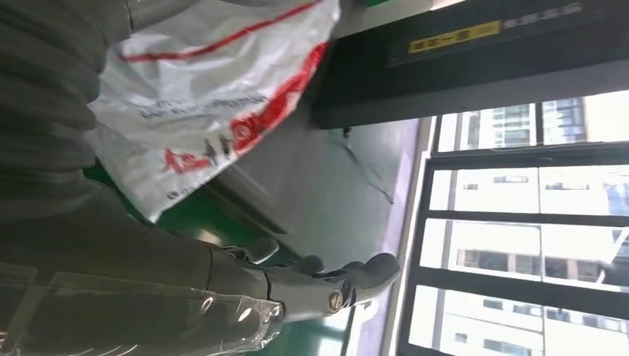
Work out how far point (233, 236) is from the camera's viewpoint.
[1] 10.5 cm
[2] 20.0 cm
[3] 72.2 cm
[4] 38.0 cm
[4] 38.0 cm

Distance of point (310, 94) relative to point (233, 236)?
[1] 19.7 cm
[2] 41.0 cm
[1] 19.7 cm

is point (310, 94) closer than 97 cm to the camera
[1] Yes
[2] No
[1] Yes

